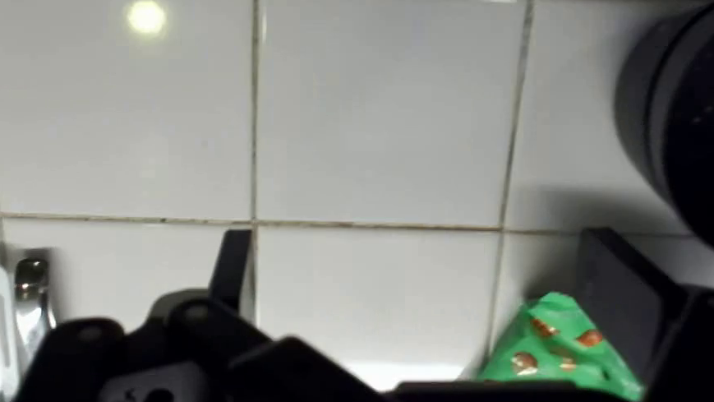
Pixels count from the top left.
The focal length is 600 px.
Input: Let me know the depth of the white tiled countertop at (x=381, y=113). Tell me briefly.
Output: Maybe 10.0in.
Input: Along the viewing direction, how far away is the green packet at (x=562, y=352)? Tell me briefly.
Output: Maybe 10.9in.
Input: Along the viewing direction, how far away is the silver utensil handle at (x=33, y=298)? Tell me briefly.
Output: Depth: 10.2in.
